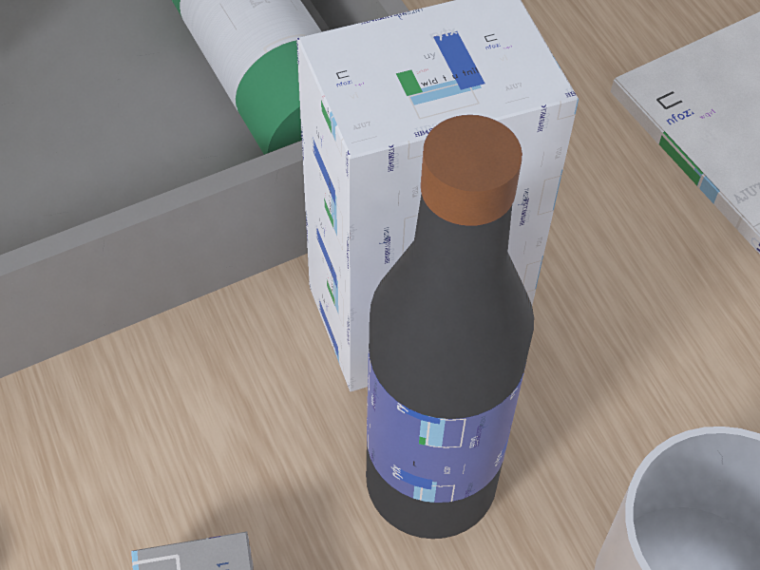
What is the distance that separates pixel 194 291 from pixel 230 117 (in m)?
0.12

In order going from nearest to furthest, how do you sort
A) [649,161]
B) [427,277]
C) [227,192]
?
[427,277] < [227,192] < [649,161]

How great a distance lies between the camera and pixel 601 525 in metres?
0.56

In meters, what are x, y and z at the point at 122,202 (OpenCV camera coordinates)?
(-0.134, -0.043, 0.646)

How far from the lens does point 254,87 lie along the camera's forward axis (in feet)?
2.05

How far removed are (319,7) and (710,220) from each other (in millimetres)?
254

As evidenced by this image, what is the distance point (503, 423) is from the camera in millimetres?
477

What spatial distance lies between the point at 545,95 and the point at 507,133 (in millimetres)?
90

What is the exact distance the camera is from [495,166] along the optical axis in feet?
1.22

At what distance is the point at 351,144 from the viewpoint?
0.45 meters

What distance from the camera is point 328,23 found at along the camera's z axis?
2.350 feet

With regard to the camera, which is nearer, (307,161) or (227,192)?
(307,161)

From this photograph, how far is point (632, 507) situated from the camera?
0.48m

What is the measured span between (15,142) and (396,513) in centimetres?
29.7

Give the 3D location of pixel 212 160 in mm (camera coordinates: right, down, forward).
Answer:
(-90, -67, 662)

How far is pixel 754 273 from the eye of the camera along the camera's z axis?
24.89 inches

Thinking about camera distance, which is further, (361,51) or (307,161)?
(307,161)
